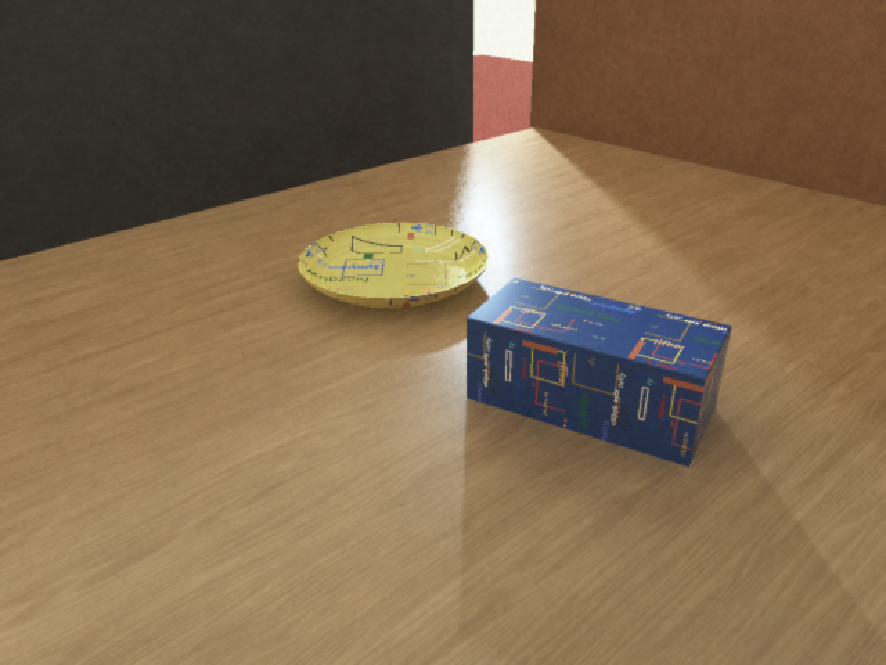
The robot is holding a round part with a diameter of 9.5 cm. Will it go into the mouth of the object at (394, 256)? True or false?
True.

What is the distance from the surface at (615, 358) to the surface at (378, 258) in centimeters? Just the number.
36.8

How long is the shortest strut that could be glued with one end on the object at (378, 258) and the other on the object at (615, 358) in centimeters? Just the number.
8.8

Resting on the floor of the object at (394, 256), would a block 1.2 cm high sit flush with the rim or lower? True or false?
True.

